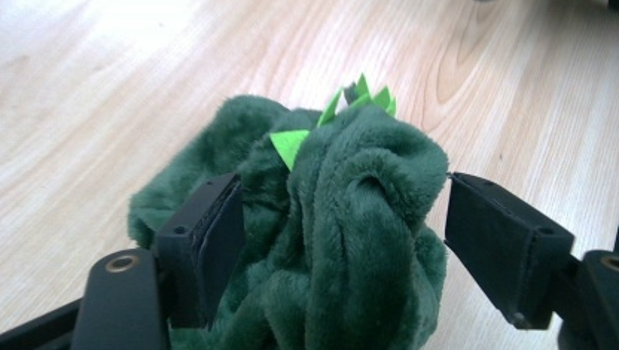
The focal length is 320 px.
(1) I wonder if the point at <521, 30> is further away from the camera than the plush at <360, 243>. Return a boolean.
Solution: True
(2) How far into the scene is the point at <401, 194>, counting from the camera in centimetres?
Solution: It's roughly 8.2cm from the lens.
(3) From this vantage point, how far off is the point at <515, 55> in centimetres?
Solution: Roughly 24.5cm.
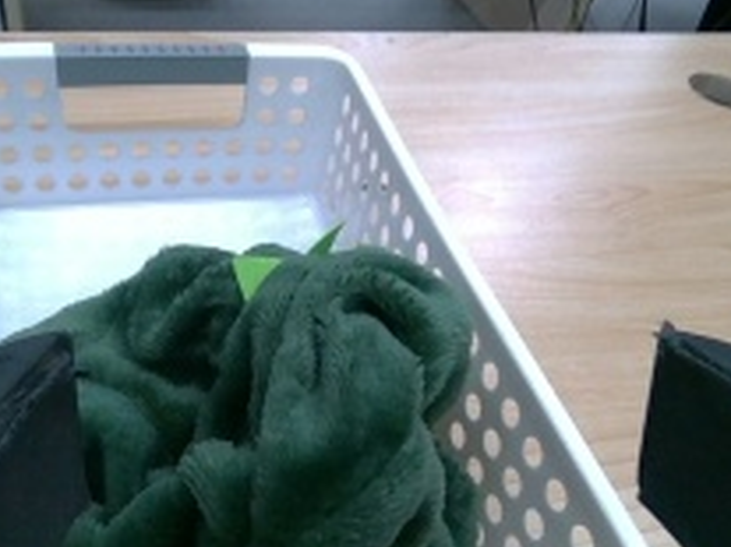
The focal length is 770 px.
(4) I wonder if the point at <595, 428> is further away from the camera than the green cloth at <277, 439>. Return a boolean.
Solution: True
(5) How far into the scene is the point at <436, 149>, counting from the camera in centimetres?
Solution: It's roughly 44.1cm from the lens.
(6) From this vantage point, how far off is the point at <722, 492> in centimetres?
Solution: Roughly 8.6cm.
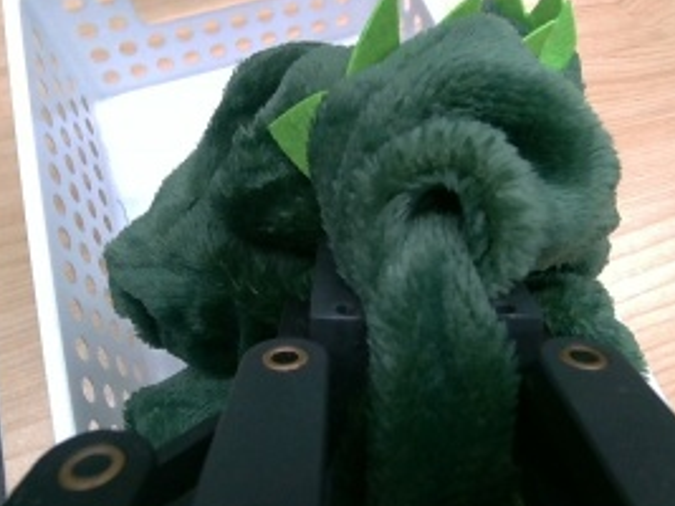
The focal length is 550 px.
(7) I wonder if the basket at <49, 178> is further away from the camera than the point at <183, 59>. Return a boolean.
Solution: False
(8) How far into the scene is the point at <107, 330>, counting from the camera in centimetres?
Solution: It's roughly 21.0cm from the lens.
(9) From this vantage point, how far off is the plush toy at <418, 203> in centimetres?
Solution: Roughly 8.3cm.
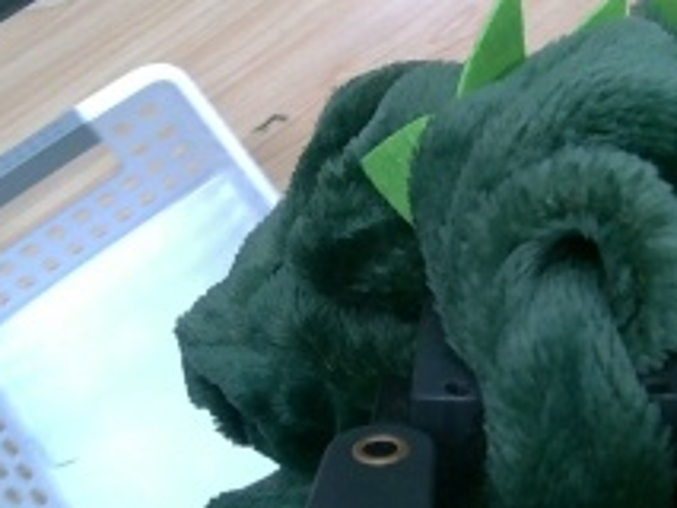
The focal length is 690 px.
(10) I wonder if the plush toy at <580, 239> is further away from the camera than the basket at <23, 338>. Return a boolean.
Solution: False
(11) How far into the scene is the point at <119, 468>, counting from the camera in centimetres?
Solution: It's roughly 33.6cm from the lens.
(12) From this vantage point, how far off is the point at <506, 144> in centimetres?
Solution: Roughly 8.5cm.
